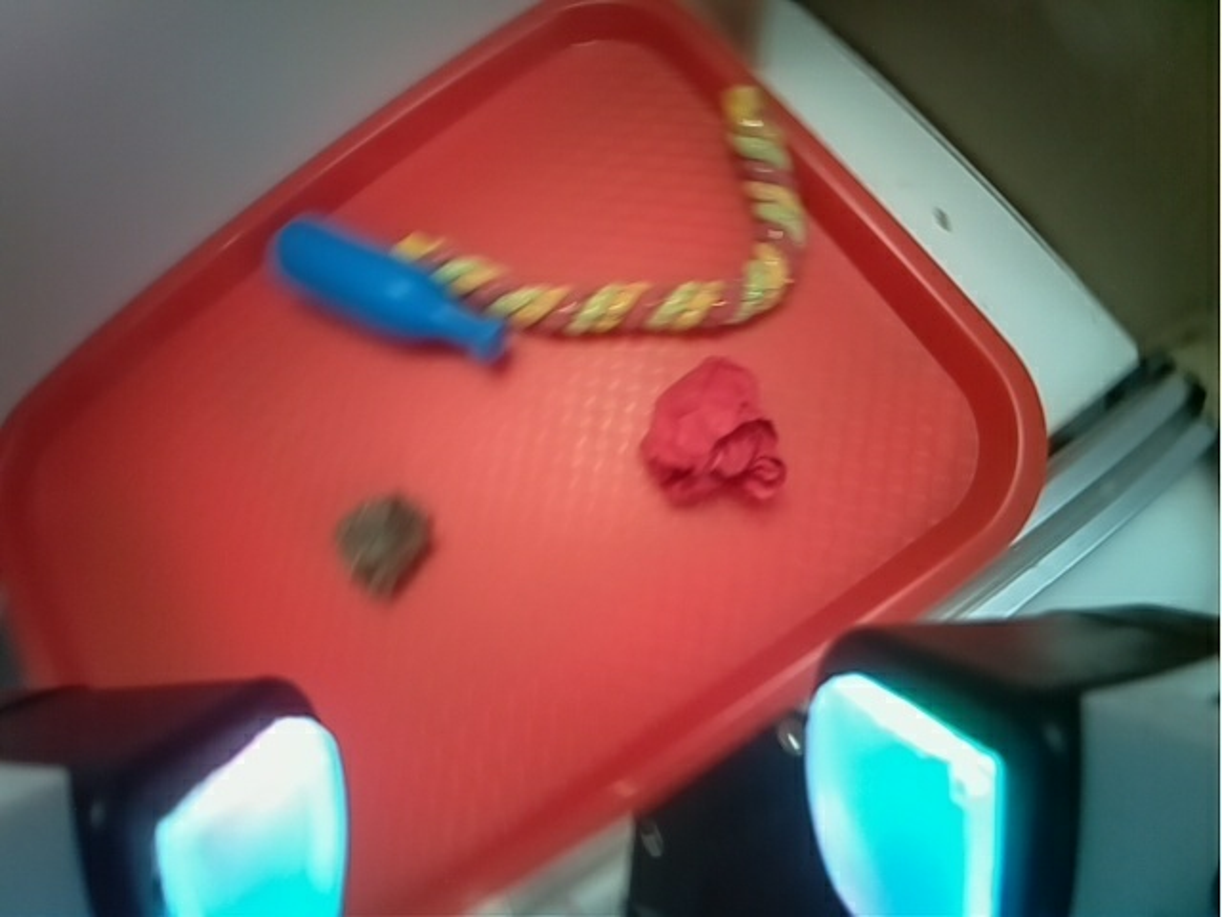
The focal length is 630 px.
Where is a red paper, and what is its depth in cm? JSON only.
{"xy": [711, 440], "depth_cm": 20.3}
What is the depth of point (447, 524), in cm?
25.5
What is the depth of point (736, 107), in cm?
24.6
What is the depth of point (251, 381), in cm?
27.9
